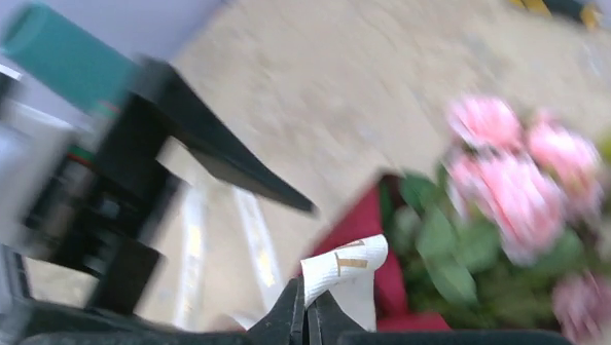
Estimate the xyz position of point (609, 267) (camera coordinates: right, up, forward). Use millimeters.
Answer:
(212, -66, 303)

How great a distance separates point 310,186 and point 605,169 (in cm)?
27.3

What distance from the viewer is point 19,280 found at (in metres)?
0.650

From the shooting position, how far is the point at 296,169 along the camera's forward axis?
507 millimetres

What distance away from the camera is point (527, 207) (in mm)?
289

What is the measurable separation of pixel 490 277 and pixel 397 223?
81 millimetres

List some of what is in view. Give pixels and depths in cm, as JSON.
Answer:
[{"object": "flowers", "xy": [516, 183], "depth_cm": 29.8}]

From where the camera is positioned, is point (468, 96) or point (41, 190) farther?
point (468, 96)

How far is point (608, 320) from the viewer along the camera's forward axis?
290 mm

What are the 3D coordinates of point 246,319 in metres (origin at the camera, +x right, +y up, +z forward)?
(-0.060, -0.150, 0.452)

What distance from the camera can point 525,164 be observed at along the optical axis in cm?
30.7

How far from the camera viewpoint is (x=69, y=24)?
504mm

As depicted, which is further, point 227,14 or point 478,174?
point 227,14

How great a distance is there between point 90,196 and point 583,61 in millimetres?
428

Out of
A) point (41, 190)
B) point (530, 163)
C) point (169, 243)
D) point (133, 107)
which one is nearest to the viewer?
point (41, 190)

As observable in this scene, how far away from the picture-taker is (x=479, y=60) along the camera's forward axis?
1.513ft

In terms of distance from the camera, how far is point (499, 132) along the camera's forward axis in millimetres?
352

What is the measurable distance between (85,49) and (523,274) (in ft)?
1.655
